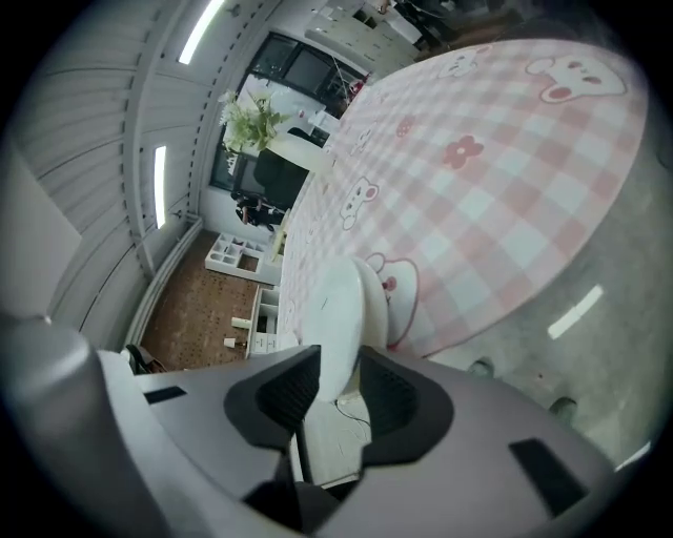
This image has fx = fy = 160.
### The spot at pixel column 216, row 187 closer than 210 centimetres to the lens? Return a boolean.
False

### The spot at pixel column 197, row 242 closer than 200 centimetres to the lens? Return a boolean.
False

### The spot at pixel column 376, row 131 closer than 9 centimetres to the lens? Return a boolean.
False

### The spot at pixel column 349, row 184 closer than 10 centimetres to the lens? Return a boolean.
False

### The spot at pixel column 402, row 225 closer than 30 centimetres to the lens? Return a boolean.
True

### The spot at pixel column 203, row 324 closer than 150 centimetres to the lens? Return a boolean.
False

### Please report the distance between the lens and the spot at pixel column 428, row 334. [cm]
9.2

